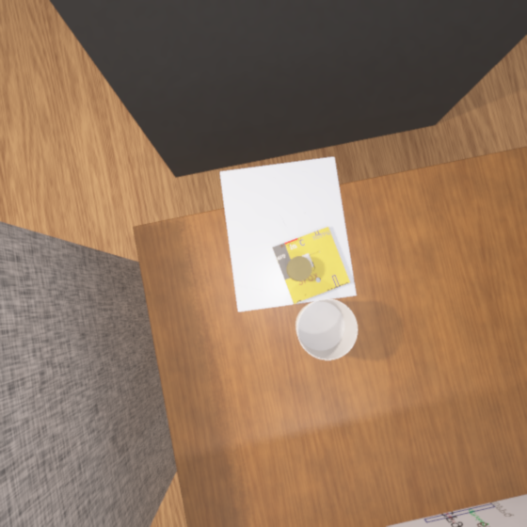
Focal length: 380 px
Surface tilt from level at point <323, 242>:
0°
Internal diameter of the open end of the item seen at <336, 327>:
10.9 cm
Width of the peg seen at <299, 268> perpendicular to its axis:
5.0 cm
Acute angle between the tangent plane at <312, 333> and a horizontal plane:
0°
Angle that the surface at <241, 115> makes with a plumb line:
0°
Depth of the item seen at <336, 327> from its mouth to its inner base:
7.9 cm
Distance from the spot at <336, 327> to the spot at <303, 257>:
16.0 cm
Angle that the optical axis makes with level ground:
85°
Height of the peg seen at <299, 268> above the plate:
2.6 cm
